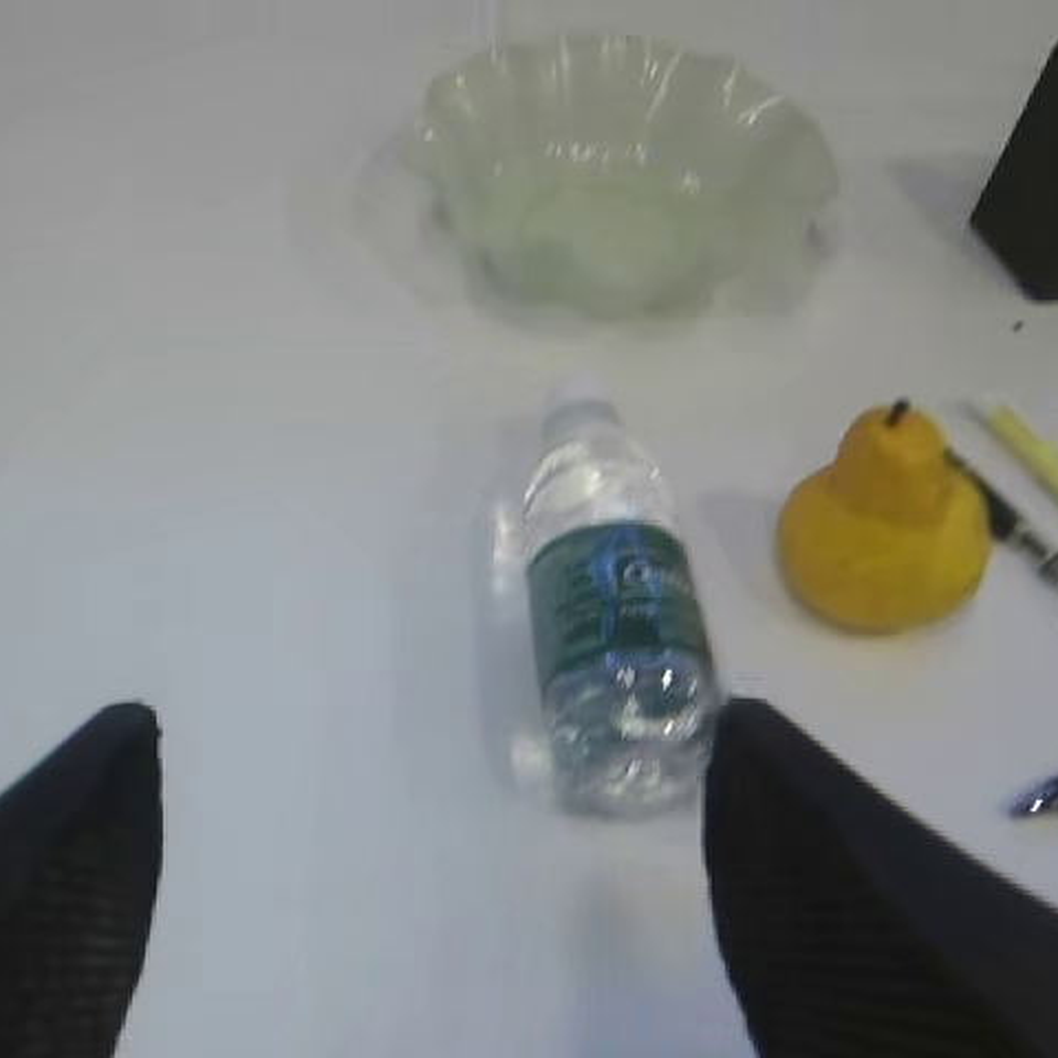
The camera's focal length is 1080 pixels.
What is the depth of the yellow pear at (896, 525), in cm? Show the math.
True size ≈ 7.2 cm
Edge pixels: (813, 609), (955, 467)
Apparent size = √((955 - 813)² + (609 - 467)²) = 201 px
Distance from the camera = focal length · true size / apparent size = 1080 · 7.2 / 201 = 38.7 cm
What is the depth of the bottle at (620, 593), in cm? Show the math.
True size ≈ 5.5 cm
Edge pixels: (532, 608), (691, 582)
Apparent size = √((691 - 532)² + (608 - 582)²) = 161 px
Distance from the camera = focal length · true size / apparent size = 1080 · 5.5 / 161 = 36.9 cm
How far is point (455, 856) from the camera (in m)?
0.362
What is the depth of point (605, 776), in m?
0.350
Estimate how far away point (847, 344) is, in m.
0.540
